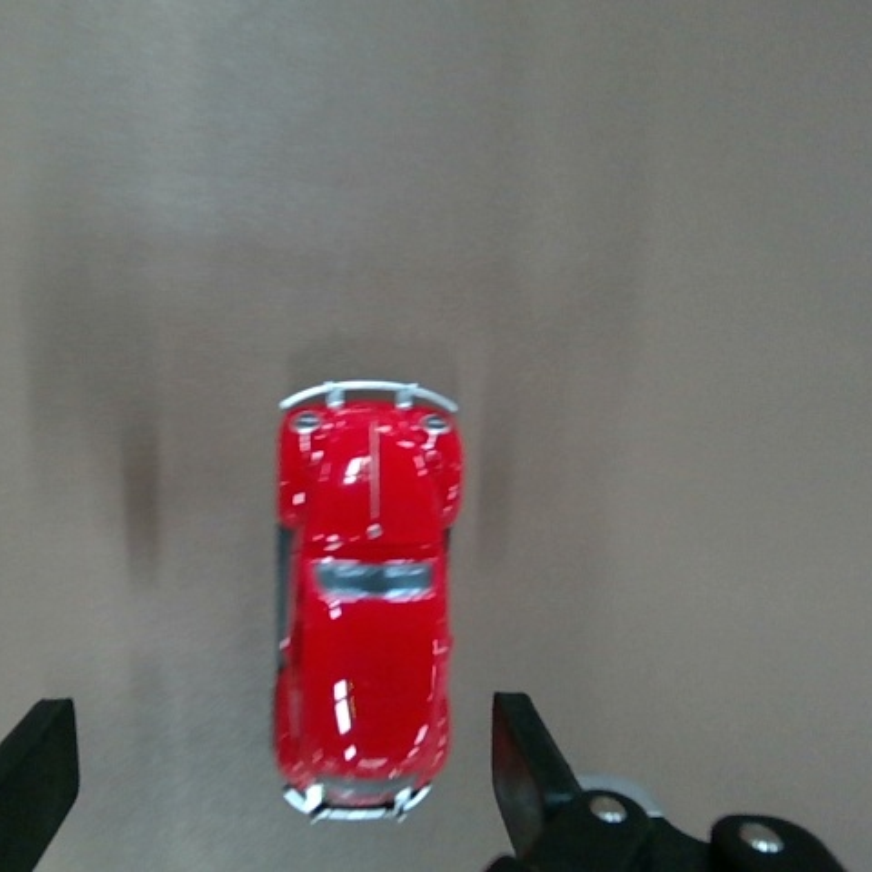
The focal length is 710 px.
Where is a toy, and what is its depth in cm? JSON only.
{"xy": [369, 458], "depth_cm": 15.8}
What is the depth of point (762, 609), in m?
0.198
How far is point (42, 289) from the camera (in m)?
0.175
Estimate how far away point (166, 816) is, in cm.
19.7
